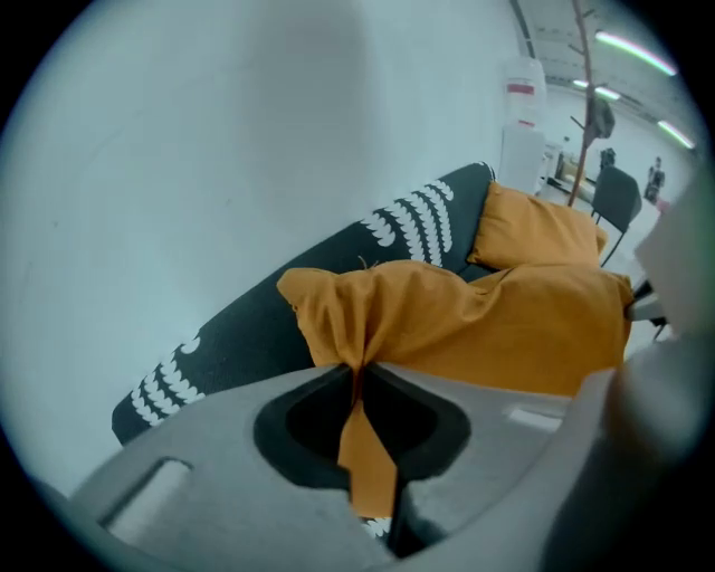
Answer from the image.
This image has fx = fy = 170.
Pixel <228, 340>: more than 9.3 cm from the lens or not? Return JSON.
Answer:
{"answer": true}
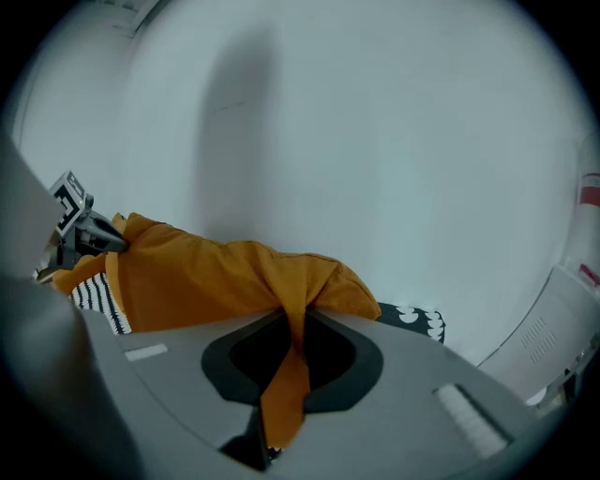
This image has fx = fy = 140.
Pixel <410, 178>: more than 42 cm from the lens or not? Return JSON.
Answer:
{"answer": false}
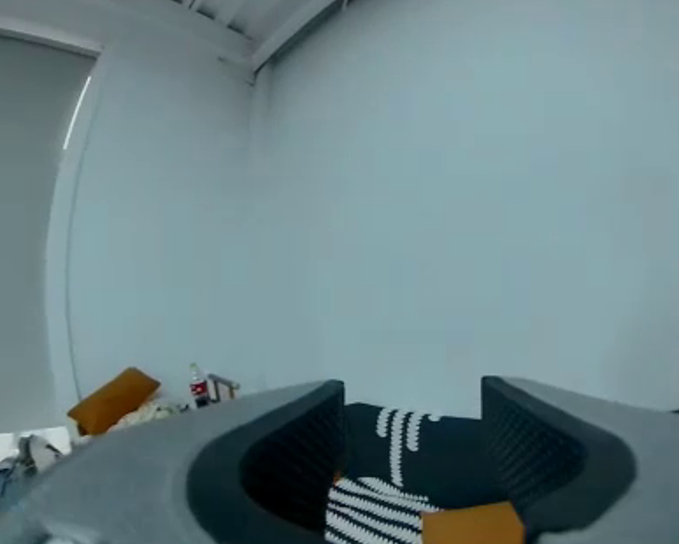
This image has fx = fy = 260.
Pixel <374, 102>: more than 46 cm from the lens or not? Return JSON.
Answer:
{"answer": true}
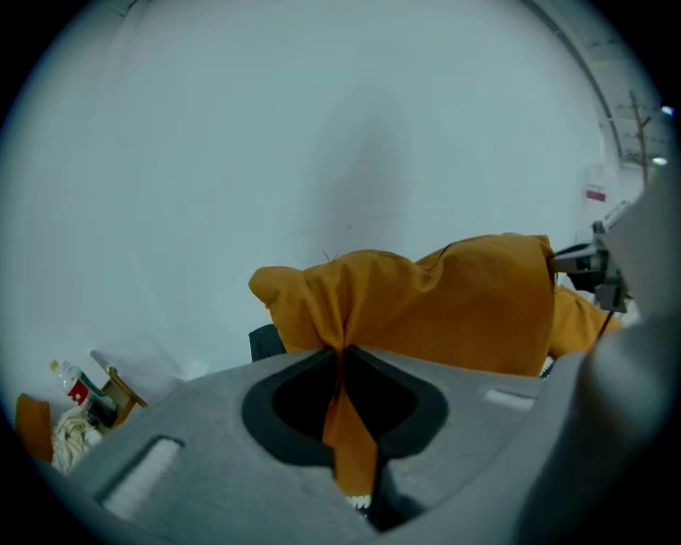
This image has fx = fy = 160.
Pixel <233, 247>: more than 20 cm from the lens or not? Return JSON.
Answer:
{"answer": true}
